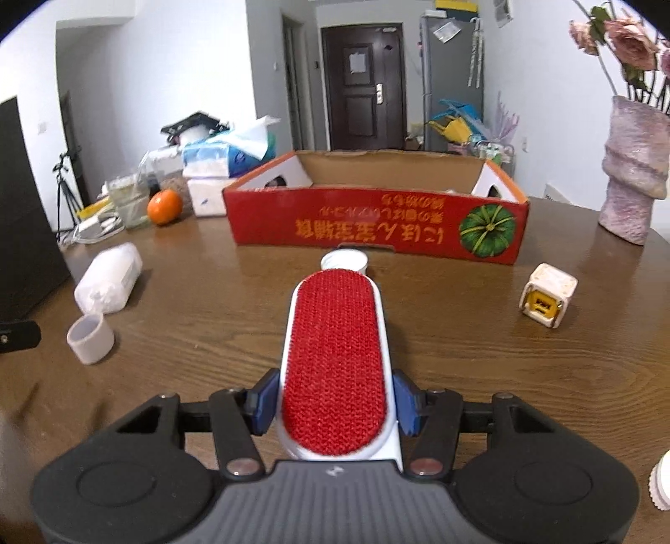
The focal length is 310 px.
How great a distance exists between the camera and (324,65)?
3.60m

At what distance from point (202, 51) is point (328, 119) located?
2501mm

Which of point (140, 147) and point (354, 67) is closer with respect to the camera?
point (140, 147)

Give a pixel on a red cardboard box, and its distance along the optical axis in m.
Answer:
[376, 221], 0.301 m

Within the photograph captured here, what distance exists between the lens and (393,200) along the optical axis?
0.28 m

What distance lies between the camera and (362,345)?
140 millimetres

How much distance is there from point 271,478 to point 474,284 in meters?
0.26

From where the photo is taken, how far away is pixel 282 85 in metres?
2.69

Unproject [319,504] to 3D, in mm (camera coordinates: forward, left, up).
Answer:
(47, 3, -36)

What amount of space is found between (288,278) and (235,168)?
235 millimetres

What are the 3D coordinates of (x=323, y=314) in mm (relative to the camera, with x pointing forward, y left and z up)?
(156, 7, -6)

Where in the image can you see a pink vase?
[632,175]

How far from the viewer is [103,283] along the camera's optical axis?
259 mm

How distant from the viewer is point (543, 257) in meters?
0.30

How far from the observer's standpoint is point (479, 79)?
2.06 meters

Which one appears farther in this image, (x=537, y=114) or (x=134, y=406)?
(x=537, y=114)

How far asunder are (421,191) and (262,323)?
0.603 ft

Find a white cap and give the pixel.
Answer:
[345, 260]

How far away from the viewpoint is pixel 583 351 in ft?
0.62

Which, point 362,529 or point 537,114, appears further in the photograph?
point 537,114

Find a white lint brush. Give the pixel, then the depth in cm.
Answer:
(335, 360), 13.4 cm
